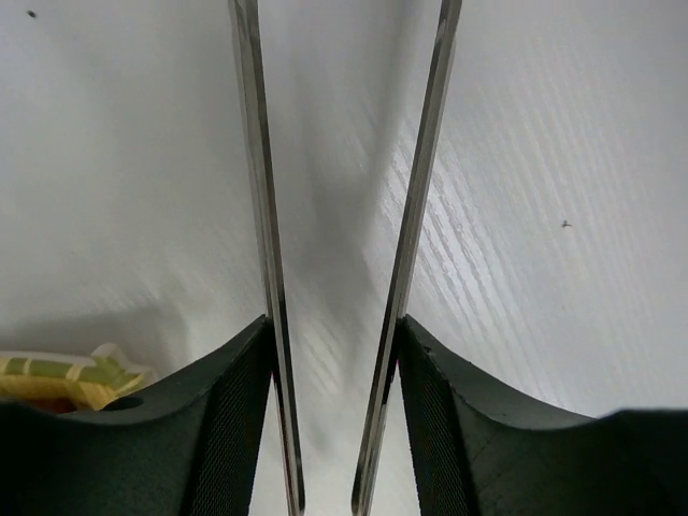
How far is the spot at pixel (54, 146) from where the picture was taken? 15.0 cm.
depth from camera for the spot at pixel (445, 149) Close to 15.8 cm.
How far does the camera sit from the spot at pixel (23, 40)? The camera is 14.0 cm from the spot at pixel (23, 40).
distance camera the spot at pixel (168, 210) I'd estimate 15.8 cm.
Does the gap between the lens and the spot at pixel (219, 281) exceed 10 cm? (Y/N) Y
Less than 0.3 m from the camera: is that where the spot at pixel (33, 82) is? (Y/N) Y
